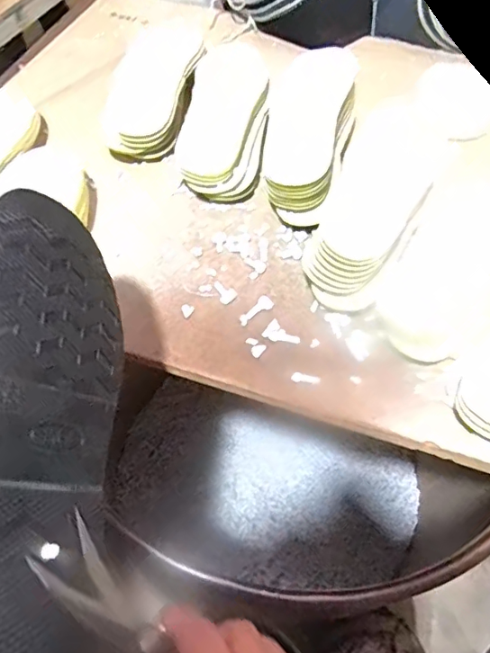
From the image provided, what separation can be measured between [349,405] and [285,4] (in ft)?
1.784

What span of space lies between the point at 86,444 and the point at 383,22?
0.739 metres

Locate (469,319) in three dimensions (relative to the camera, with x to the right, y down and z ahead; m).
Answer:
(0.208, -0.006, 0.471)

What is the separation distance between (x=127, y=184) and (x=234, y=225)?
135 millimetres

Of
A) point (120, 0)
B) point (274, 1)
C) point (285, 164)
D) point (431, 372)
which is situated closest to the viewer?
point (431, 372)

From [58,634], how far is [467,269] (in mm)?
496

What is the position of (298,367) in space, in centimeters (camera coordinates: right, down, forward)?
(4.7, 3.6, 44.5)

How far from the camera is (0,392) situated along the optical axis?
10.15 inches

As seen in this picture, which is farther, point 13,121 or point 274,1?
point 274,1

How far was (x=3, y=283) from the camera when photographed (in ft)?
0.890

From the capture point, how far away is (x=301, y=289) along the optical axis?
1.618 ft

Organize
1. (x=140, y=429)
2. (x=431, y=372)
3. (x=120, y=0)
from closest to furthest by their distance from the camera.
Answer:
(x=431, y=372) → (x=120, y=0) → (x=140, y=429)

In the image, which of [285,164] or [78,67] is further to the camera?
[78,67]

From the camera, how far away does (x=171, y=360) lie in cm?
45.4

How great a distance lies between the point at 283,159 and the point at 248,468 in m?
0.496

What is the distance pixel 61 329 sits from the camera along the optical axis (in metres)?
0.289

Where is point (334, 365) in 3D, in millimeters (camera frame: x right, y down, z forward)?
(79, 35, 448)

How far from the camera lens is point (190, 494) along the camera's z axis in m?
0.788

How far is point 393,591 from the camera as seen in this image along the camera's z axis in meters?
0.372

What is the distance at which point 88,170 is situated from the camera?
561 millimetres

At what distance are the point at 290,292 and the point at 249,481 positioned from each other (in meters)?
0.426

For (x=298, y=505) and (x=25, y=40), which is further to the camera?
(x=298, y=505)

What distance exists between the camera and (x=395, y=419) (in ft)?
1.388
